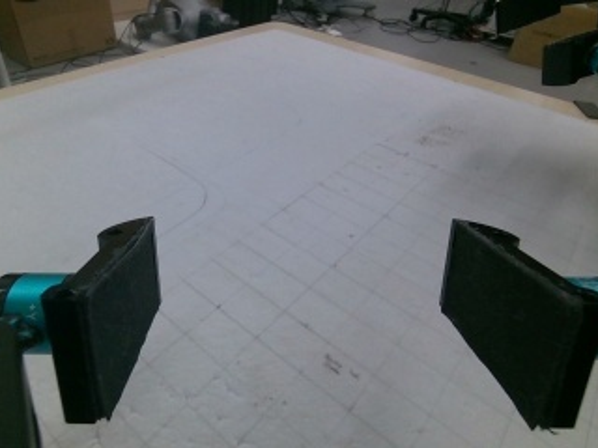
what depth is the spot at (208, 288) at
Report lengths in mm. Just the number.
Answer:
192
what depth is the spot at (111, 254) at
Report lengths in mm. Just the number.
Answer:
78
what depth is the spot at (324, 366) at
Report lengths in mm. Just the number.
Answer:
169
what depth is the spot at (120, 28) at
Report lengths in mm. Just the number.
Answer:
2348
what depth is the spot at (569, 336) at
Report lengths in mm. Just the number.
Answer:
67
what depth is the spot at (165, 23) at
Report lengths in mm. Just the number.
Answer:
2202
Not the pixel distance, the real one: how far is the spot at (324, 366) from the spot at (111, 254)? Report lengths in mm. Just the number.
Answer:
115
